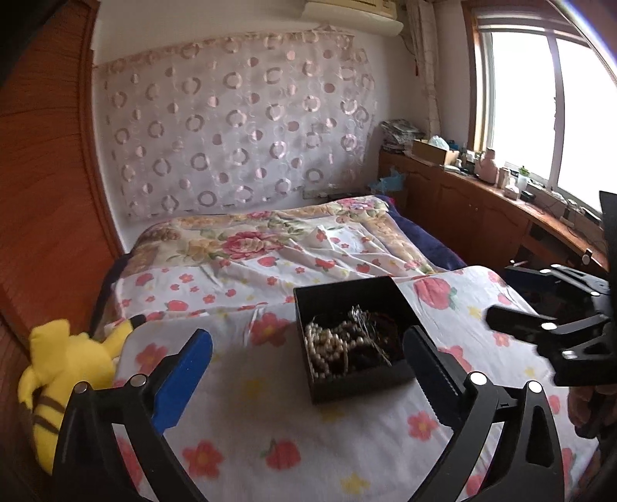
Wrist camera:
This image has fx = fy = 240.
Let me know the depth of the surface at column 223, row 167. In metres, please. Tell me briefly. Looks like 1.70 m.
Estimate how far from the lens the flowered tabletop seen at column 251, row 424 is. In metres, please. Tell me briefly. Roughly 0.19 m.
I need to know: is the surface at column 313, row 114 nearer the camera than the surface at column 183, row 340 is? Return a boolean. false
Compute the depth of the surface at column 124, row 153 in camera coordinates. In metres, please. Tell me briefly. 1.32 m or so.
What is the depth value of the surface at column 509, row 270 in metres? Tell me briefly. It's roughly 0.17 m from the lens.
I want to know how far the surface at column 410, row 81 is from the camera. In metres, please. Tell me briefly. 1.66 m.
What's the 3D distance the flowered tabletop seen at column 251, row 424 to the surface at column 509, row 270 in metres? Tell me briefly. Straight line: 0.30 m.
